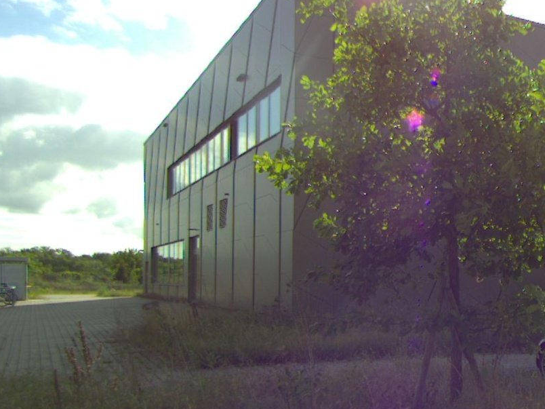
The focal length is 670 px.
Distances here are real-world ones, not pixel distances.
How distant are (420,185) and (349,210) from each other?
1192 millimetres

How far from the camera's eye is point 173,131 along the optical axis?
123 feet

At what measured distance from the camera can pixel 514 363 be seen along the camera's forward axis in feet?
32.2

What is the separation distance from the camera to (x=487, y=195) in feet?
19.2

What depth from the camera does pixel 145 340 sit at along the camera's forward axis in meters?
13.1

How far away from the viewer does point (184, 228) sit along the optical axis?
33.5 m

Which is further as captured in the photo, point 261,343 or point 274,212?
point 274,212

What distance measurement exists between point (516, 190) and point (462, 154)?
2.13ft

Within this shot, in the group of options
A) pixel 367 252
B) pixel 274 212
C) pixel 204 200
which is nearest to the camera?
pixel 367 252

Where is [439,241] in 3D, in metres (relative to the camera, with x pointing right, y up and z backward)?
(1.85, -0.37, -7.32)

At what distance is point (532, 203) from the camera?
230 inches

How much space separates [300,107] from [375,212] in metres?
1.31

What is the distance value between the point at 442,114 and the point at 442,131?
16 cm

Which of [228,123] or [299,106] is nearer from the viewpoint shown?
[299,106]

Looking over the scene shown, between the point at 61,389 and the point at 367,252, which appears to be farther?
the point at 367,252

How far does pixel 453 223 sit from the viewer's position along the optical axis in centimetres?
534

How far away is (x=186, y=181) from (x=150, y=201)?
10917mm

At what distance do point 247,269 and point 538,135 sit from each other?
17968mm

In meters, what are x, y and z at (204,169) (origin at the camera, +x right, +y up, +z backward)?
(-2.75, 1.40, -30.09)

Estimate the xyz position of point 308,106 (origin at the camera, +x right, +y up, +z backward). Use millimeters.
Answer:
(369, 906, -6670)

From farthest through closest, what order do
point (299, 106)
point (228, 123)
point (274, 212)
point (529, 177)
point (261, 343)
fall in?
point (228, 123)
point (274, 212)
point (261, 343)
point (299, 106)
point (529, 177)

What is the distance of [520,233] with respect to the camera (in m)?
6.71

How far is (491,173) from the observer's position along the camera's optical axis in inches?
226
